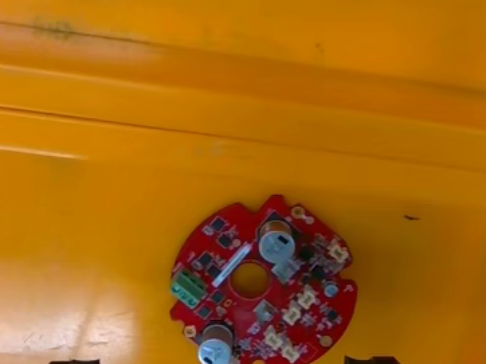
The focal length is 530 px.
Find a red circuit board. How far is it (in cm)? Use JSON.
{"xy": [320, 261], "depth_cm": 25.8}
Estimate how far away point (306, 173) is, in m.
0.188
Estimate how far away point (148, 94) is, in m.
0.178
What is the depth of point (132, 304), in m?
0.273
